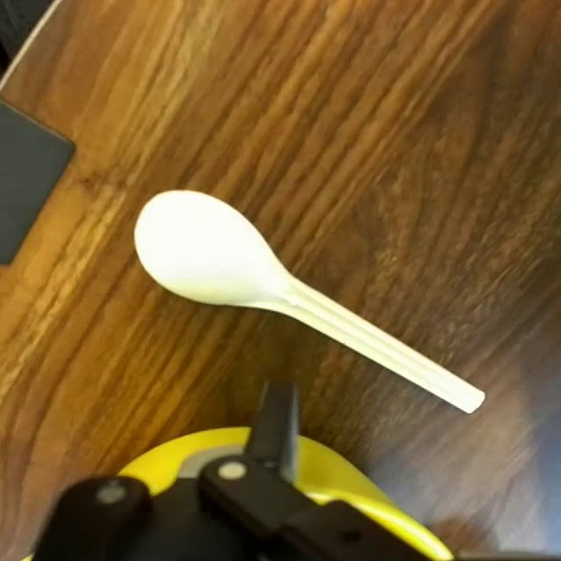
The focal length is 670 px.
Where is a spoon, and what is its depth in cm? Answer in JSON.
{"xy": [203, 250], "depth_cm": 22.5}
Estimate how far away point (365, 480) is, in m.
0.26
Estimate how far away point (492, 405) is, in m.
0.29
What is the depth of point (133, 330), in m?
0.24
